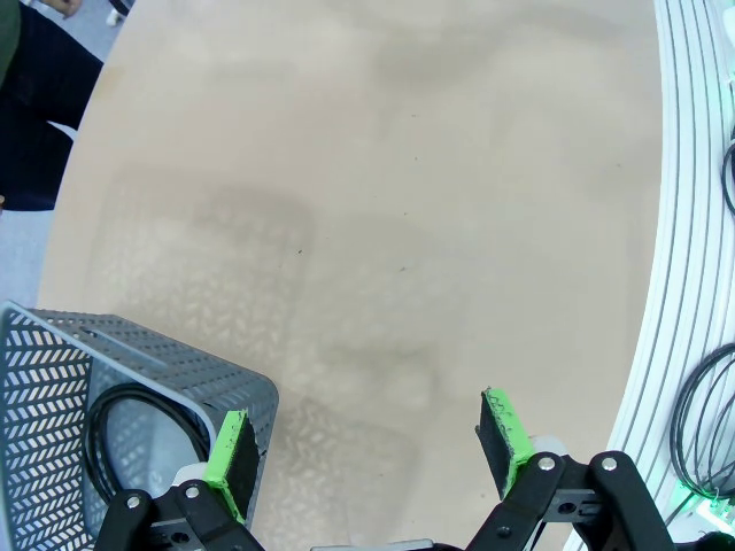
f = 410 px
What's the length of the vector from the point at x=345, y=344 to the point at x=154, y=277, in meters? 0.189 m
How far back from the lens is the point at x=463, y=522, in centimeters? 31.4 cm
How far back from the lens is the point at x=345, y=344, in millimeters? 325 mm
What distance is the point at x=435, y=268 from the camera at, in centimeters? 31.8 cm
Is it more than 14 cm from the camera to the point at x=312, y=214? Yes
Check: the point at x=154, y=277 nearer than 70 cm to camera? Yes
